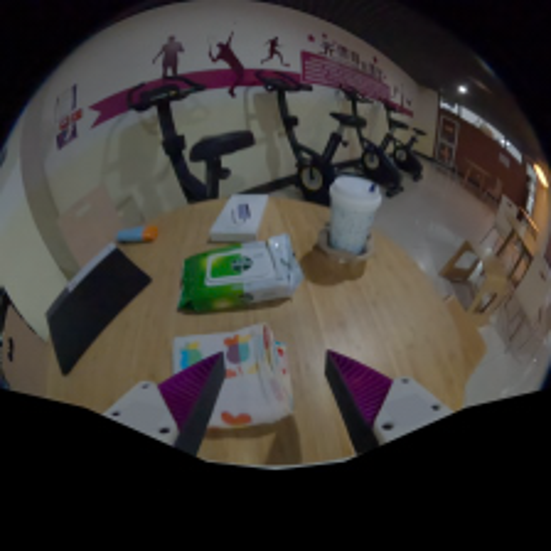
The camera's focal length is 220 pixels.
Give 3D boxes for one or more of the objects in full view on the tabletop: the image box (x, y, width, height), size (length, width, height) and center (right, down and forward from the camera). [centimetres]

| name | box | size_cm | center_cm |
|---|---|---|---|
| white patterned cloth | [172, 325, 121, 103] | [14.9, 12.2, 5.9] | [-5.7, 12.8, 23.6] |
| green wet wipes pack | [180, 234, 123, 78] | [20.4, 11.0, 4.6] | [-6.7, 0.1, 36.2] |

